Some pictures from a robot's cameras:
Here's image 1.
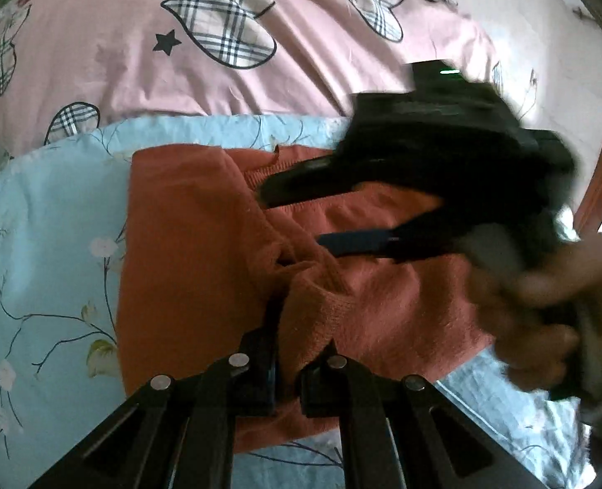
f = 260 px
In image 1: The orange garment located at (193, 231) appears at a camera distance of 0.154m.
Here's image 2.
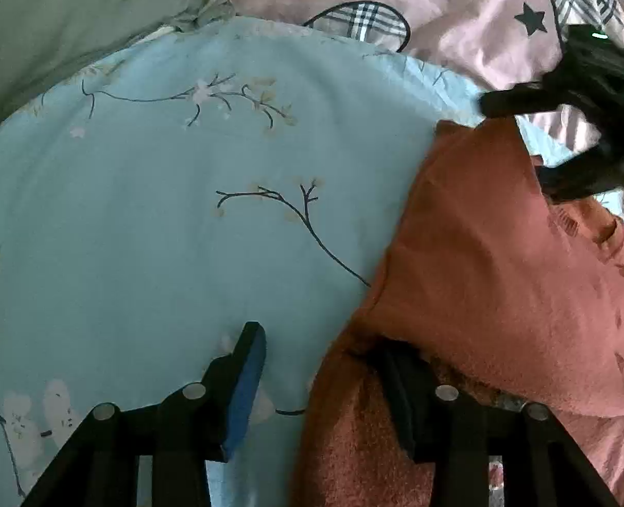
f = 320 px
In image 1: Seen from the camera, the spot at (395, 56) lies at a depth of 0.384m.
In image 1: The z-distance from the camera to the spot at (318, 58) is 0.356m.
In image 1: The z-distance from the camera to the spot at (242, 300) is 0.129m.
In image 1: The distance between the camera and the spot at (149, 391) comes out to 0.057m.
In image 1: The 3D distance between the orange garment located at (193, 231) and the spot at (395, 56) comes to 0.507m.
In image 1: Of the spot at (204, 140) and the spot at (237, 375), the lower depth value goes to the spot at (237, 375).
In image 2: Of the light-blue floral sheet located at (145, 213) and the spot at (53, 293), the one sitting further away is the light-blue floral sheet located at (145, 213).
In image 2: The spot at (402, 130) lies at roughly 0.240m from the camera.
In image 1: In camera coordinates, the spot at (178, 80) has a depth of 0.310m.
